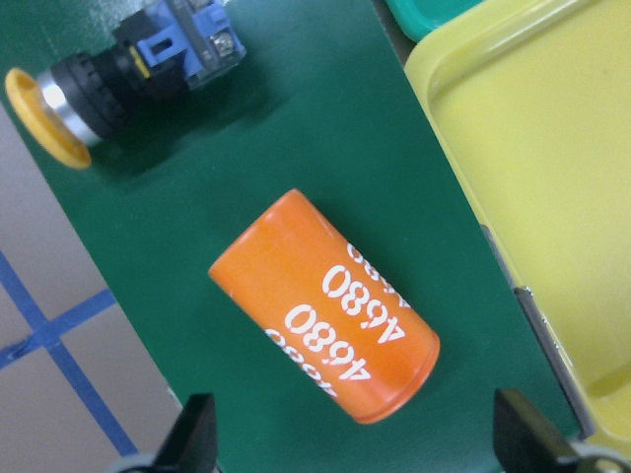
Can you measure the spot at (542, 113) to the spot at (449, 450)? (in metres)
Roughly 0.190 meters in a straight line.
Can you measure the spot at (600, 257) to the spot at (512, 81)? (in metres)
Roughly 0.118 meters in a straight line.
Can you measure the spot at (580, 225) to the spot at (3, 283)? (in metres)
Roughly 0.335 meters in a straight line.
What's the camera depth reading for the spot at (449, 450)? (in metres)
Roughly 0.208 meters from the viewpoint.
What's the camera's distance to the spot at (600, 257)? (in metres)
0.272 meters.
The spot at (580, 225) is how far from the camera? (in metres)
That's 0.269 meters.
